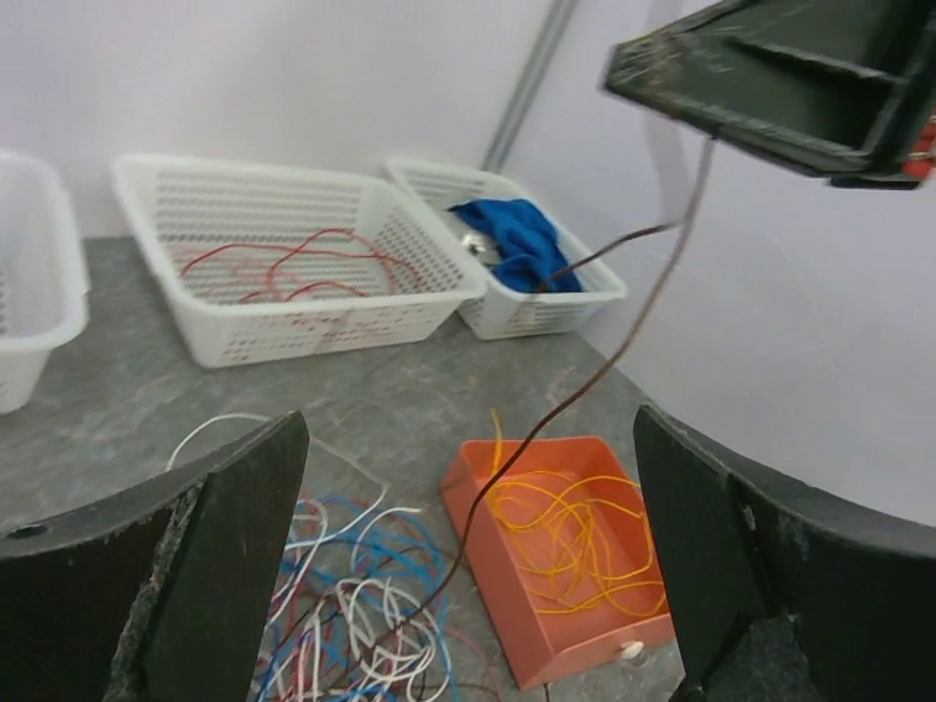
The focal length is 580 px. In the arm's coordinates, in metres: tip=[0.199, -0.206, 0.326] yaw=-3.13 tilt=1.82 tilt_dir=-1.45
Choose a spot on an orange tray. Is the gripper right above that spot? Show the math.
Orange tray: pixel (547, 647)
Going straight down, the gripper lands: below the picture
Offset right in the picture ≈ 0.160 m
Offset up in the picture ≈ 0.098 m
Picture right, in the arm's axes = (cos(yaw), sin(yaw)) = (cos(-3.13), sin(-3.13)) = (-1.000, -0.012)
Picture up, in the arm's axes = (-sin(yaw), cos(yaw)) = (0.012, -1.000)
Move = offset right * picture right + offset up * picture up = 0.160 * (-1.000, -0.012) + 0.098 * (0.012, -1.000) = (-0.159, -0.100) m
Target = tip + move = (0.199, -0.206) + (-0.159, -0.100) = (0.040, -0.306) m
Length of the move = sqrt((-0.159)^2 + (-0.100)^2) = 0.188 m
Lined up (within 0.02 m)? 0.188 >= 0.02, so no
